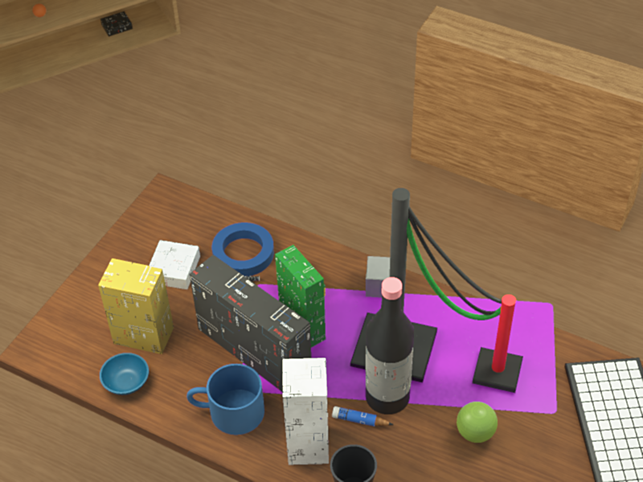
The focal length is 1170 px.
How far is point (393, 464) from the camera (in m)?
1.917
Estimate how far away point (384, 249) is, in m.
3.354
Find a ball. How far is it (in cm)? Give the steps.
Pixel: (477, 422)
Endpoints: (456, 422), (497, 422)
Apparent span = 497 - 456 = 41 px
True span ≈ 6.5 cm
Depth = focal length · true span / apparent span = 1170 · 6.5 / 41 = 185.5 cm
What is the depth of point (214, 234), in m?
2.255
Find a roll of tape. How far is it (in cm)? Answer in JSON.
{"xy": [245, 233], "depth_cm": 223.5}
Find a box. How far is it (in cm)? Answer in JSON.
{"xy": [247, 320], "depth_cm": 193.6}
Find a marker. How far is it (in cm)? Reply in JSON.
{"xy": [358, 417], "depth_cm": 195.8}
